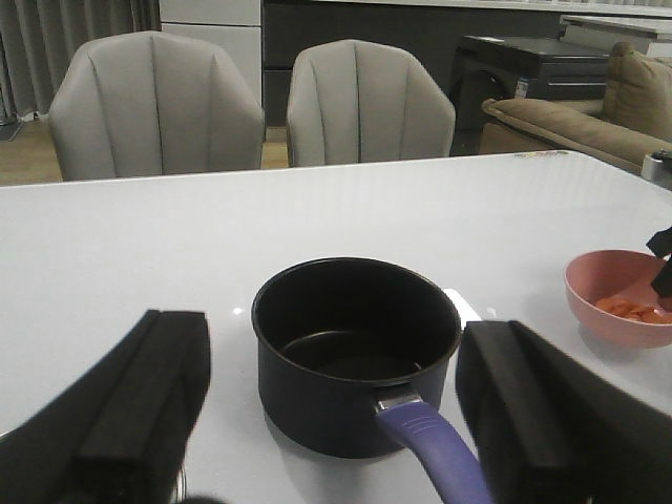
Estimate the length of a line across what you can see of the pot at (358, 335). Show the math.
True size ≈ 14.7 cm
Edges: (263, 406), (445, 373)
Size in pixels = √((445 - 263)² + (406 - 373)²) = 185 px
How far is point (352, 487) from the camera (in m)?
0.375
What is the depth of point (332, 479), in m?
0.380
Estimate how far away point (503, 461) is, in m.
0.090
